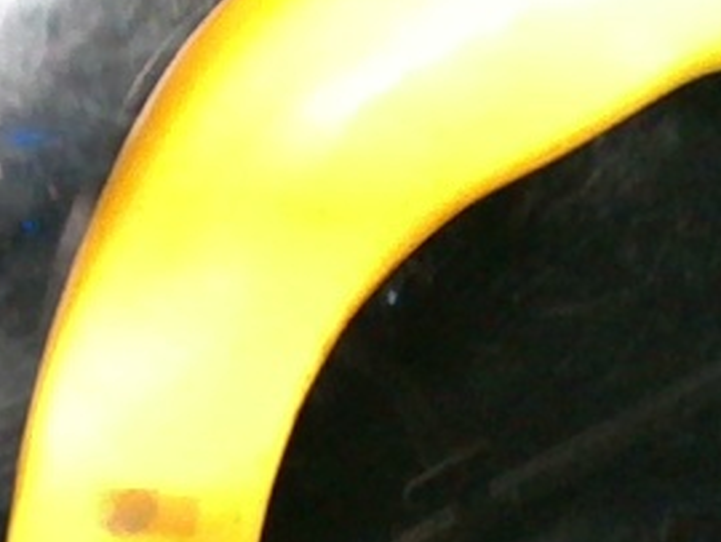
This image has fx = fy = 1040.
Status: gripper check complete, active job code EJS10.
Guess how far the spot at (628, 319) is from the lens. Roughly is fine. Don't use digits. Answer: one hundred seventy-nine millimetres
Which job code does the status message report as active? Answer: EJS10
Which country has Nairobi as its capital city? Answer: Kenya
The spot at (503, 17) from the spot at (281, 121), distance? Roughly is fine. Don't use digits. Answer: twenty-seven millimetres
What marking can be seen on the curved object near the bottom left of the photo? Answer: It has a small brownish-orange, roughly rectangular patch with a darker round spot in it.
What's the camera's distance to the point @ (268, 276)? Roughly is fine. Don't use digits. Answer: one hundred eleven millimetres
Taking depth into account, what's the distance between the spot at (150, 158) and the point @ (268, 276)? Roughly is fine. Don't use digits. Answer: eighteen millimetres
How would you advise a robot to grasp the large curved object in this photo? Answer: Close the gripper gently across its narrow width, on either side of the curve, without squeezing hard.
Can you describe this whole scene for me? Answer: A bright yellow curved object with orange edges sweeps from the bottom left to the top right, very close to the camera. Behind it is a dark, scuffed-looking background that turns greyer at the upper left.
